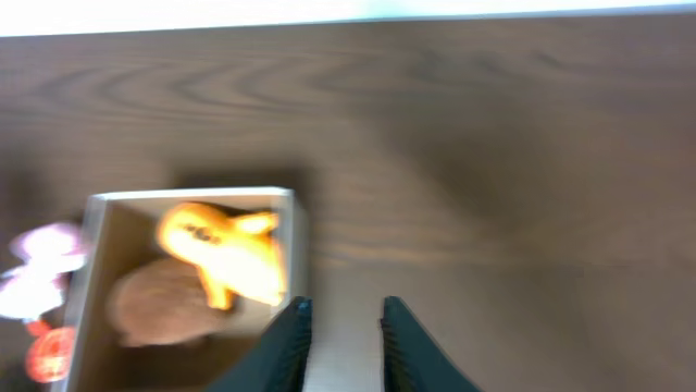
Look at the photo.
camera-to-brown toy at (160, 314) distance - 32.5 centimeters
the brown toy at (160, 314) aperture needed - 9.5 centimeters
